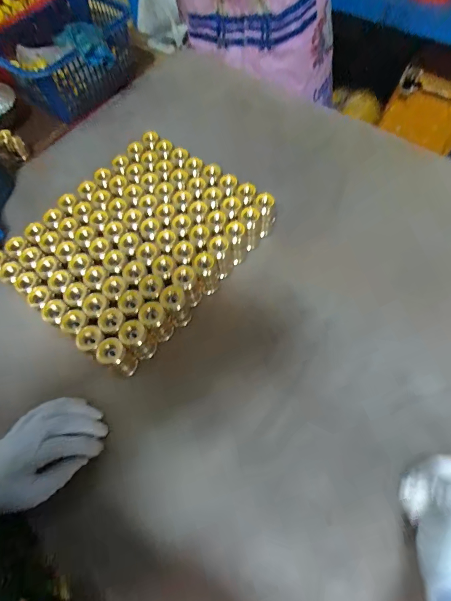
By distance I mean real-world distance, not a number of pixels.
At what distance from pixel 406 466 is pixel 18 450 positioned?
418 millimetres

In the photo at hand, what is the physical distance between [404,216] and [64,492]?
22.82 inches

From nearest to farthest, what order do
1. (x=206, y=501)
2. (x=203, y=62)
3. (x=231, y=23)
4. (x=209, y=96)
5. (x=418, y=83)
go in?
(x=206, y=501), (x=231, y=23), (x=203, y=62), (x=209, y=96), (x=418, y=83)

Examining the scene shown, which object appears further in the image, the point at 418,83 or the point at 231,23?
the point at 418,83

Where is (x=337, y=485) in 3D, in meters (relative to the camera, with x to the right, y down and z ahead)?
(0.123, 0.202, 0.360)

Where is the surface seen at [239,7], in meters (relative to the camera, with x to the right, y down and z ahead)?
(0.027, -0.555, 0.625)

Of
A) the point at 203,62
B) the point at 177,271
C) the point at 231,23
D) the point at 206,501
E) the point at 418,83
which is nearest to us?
the point at 206,501

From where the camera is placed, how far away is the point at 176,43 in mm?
806

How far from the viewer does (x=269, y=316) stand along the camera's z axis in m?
0.463

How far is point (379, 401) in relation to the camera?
1.331ft

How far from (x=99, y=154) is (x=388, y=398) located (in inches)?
34.80

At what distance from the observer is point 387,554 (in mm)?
322

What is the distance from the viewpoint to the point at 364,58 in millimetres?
1119

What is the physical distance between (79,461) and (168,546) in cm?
12.9

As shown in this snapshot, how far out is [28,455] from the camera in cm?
33.6

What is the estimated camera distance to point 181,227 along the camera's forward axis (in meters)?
0.455

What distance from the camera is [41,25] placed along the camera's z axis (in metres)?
0.638

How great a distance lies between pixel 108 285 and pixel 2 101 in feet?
1.734

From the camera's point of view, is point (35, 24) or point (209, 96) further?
point (209, 96)

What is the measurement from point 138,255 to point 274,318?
0.676 ft

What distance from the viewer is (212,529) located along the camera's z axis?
0.343m

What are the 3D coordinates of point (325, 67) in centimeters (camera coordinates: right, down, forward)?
(21.6, -50.4, 71.6)

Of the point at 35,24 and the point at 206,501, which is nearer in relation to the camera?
the point at 206,501
